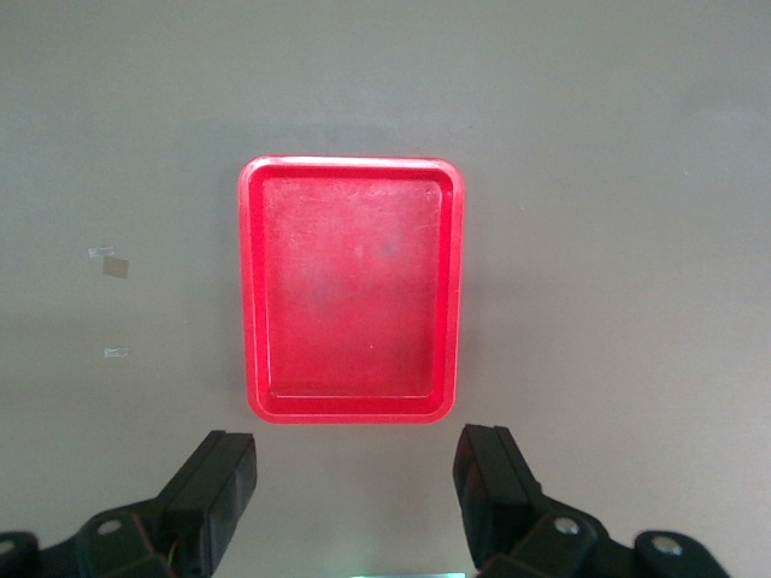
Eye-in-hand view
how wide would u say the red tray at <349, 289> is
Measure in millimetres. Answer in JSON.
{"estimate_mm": 267}
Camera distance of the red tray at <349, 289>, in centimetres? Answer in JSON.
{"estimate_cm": 59.3}
